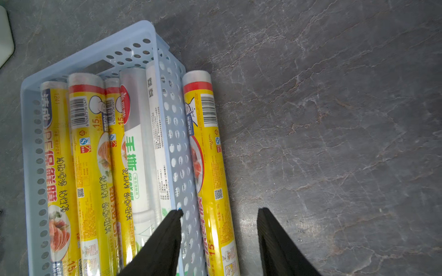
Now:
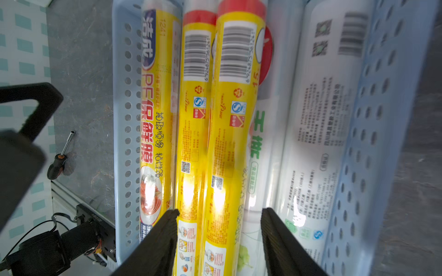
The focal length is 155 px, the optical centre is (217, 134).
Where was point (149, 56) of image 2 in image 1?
[47, 119]
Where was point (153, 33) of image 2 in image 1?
[49, 103]
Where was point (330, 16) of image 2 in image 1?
[150, 76]
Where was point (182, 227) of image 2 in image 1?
[84, 247]
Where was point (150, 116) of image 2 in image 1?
[52, 162]
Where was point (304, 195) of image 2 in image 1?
[164, 184]
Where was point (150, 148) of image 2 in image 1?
[53, 188]
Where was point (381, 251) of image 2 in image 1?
[237, 211]
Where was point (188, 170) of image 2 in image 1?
[82, 194]
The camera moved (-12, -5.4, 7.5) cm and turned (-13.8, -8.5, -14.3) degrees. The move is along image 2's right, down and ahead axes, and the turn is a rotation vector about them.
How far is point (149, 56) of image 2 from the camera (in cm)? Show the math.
Same point in image 1: (47, 119)
Lens distortion: small, but non-square pixels can throw off triangulation
Depth ≈ 16.3 cm
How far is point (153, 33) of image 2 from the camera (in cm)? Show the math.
Same point in image 1: (49, 103)
Lens distortion: small, but non-square pixels can throw off triangulation
Depth ≈ 15.9 cm
